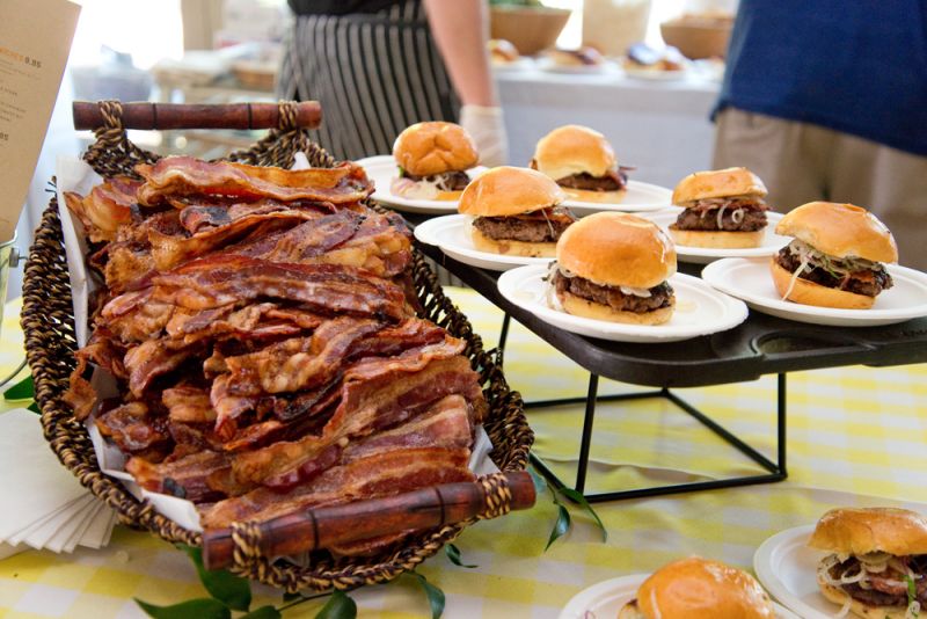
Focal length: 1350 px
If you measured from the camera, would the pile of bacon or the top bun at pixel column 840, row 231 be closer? pile of bacon
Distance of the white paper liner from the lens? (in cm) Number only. 94.5
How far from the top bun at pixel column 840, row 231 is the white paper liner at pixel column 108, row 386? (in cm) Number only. 54.5
